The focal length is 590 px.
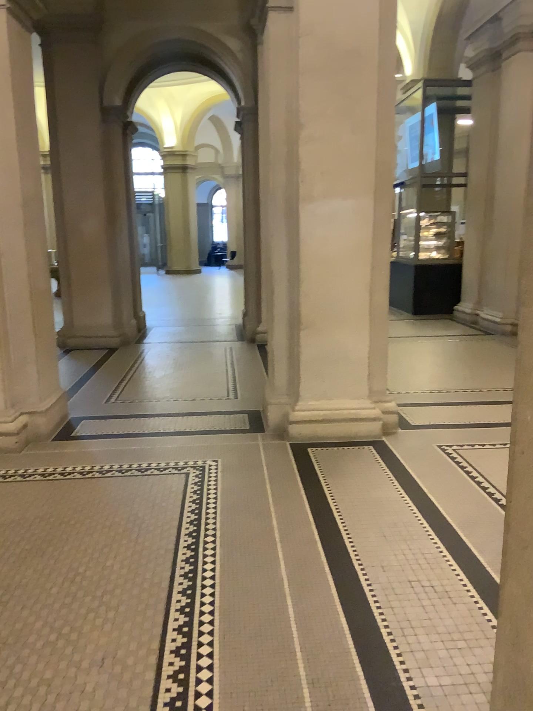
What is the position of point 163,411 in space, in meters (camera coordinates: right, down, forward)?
(-0.84, 0.52, 4.88)

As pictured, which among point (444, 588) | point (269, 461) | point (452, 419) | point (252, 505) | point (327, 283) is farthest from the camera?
point (452, 419)

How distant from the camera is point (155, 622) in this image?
232 centimetres

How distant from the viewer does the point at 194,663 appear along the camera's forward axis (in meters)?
2.10

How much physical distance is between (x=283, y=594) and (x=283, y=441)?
1.86m

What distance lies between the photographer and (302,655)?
2.13 meters

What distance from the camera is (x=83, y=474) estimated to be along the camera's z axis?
3.77 metres

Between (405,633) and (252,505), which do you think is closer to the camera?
(405,633)

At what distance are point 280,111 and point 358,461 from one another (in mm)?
2498

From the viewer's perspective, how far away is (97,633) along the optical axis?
2262mm

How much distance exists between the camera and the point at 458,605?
2.41 metres

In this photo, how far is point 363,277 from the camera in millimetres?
4254

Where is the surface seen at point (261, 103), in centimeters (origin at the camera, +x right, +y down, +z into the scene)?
(-3, -179, 431)

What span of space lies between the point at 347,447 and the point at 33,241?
9.02 feet

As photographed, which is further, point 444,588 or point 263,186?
point 263,186

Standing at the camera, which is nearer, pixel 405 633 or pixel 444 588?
pixel 405 633

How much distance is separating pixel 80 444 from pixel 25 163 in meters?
2.06

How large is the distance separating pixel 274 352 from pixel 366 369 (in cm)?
74

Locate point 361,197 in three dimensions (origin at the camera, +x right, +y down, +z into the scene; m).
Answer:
(0.67, -1.06, 4.14)

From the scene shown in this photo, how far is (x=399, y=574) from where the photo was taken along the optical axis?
2.62m

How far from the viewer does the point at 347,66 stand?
3.98 m

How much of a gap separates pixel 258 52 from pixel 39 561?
361 centimetres

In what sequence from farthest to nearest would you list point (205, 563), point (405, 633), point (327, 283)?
point (327, 283)
point (205, 563)
point (405, 633)
